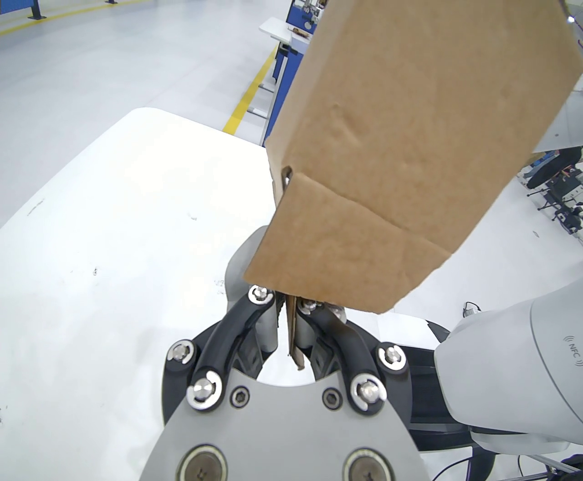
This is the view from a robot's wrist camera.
**I need to know which is nearer the camera, the spot at 270,361 or the spot at 212,198.**
It looks like the spot at 270,361 is nearer.

**Depth estimate for the spot at 249,402, please. (in millimetres)**
Maybe 59 mm.

**Okay, the spot at 115,140 versus the spot at 164,68: which one's closer to the camera?**
The closer one is the spot at 115,140.

**What is the distance between the spot at 115,140 and the spot at 212,198, measured point to point, in millimetres?**
Around 232 mm, point to point.

**what is distance of the spot at 155,12 to the camera
(in millimetres)**
I'd estimate 2906 mm.

**From this vantage point, how far off is the spot at 256,69, in millimetres?**
It's 2873 mm away.

**Give an estimate of the distance between the spot at 256,69 and the spot at 155,12. (in millimetres)**
1868 mm

**Could you work out the distance between the spot at 249,402 and the spot at 164,68, in millimetres?**
I'd say 2919 mm.

